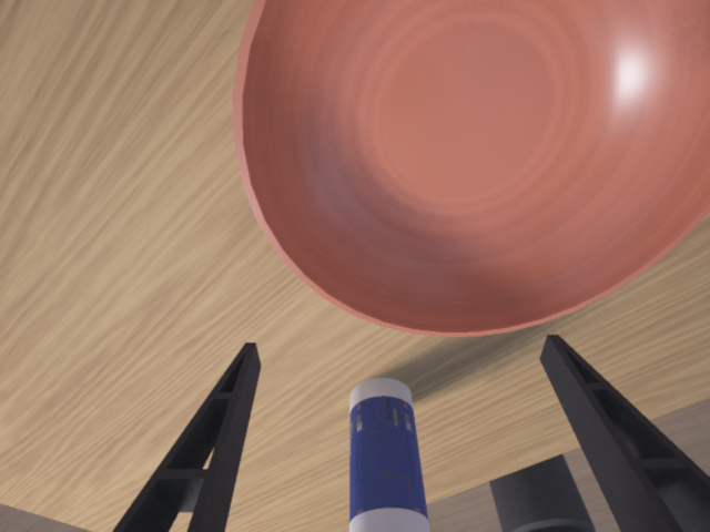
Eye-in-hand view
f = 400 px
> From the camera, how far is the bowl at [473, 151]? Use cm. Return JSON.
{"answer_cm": 18.1}
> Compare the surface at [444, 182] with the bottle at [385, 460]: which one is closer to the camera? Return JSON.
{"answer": "surface at [444, 182]"}
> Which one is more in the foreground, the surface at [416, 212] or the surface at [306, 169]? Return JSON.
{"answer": "surface at [306, 169]"}
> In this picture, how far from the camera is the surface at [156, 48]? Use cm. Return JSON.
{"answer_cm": 15.9}
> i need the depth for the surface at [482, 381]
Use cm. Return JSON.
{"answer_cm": 28.6}
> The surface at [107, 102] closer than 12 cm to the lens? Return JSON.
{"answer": false}
